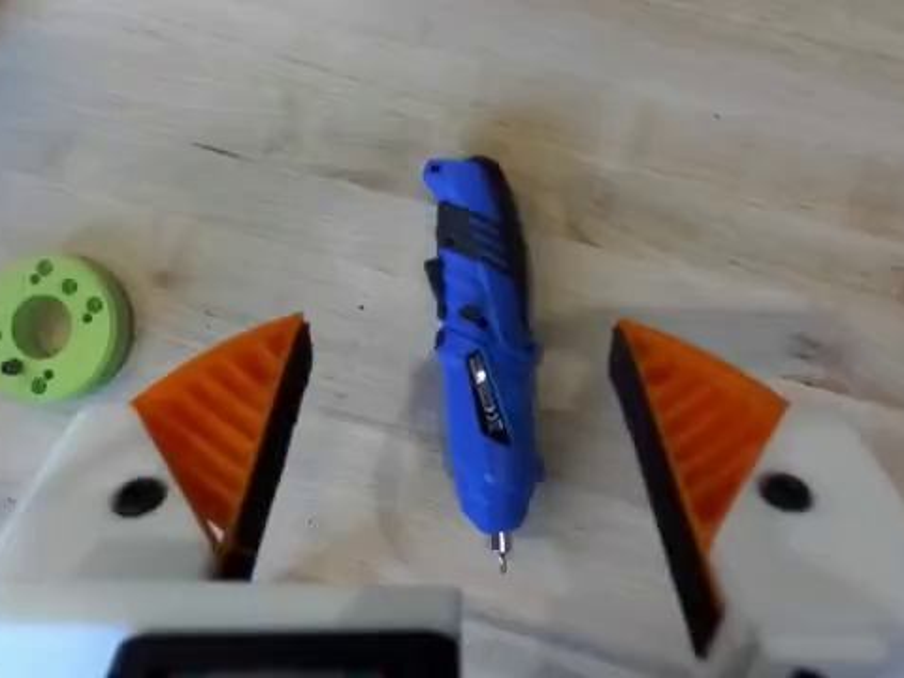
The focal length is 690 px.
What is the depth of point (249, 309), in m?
0.414
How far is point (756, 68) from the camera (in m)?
0.396
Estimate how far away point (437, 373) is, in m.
0.403
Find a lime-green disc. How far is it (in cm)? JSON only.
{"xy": [51, 313], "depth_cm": 42.0}
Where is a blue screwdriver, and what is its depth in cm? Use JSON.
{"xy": [486, 349], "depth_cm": 36.0}
